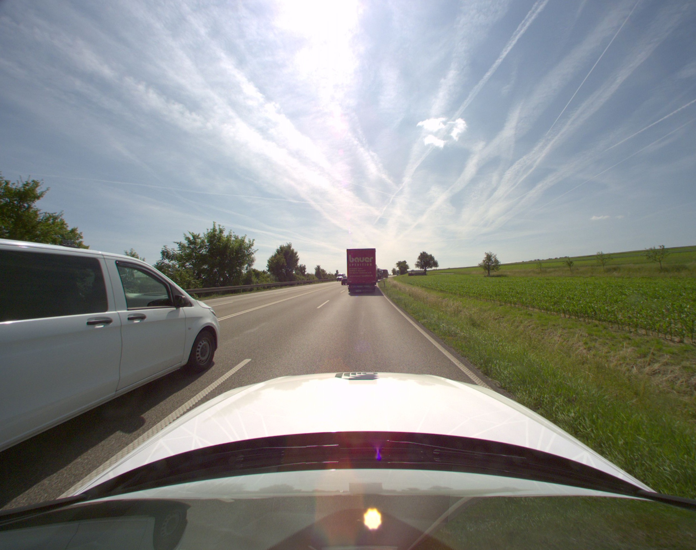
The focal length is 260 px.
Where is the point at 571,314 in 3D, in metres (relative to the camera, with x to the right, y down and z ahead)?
(10.07, 1.88, 12.02)

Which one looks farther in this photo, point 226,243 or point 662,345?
point 226,243

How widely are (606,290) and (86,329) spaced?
2853cm

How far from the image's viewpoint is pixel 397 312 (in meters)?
10.8

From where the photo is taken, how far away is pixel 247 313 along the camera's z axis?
11036mm

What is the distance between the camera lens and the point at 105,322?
2636mm

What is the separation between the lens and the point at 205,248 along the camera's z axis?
2691 centimetres

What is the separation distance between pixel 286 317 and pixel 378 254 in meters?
14.0

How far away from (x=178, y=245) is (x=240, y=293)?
26.6 ft

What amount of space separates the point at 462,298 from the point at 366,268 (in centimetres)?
843

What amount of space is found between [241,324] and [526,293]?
20.2 m

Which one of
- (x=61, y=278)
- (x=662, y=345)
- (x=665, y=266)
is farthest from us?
(x=665, y=266)

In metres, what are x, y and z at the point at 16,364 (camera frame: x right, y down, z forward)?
(-2.52, 0.67, 1.95)

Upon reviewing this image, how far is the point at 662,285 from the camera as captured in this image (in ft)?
67.5

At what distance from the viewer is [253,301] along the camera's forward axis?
1765cm

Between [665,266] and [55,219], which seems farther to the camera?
[665,266]

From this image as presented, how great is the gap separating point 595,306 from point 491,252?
59640 mm

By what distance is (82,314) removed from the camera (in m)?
2.41

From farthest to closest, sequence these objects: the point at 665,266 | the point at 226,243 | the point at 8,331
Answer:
1. the point at 665,266
2. the point at 226,243
3. the point at 8,331

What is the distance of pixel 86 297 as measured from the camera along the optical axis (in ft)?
8.69

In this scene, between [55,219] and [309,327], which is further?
[55,219]

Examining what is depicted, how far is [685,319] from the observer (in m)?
9.02

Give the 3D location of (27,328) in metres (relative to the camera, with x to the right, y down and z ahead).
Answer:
(-2.55, 0.43, 2.04)
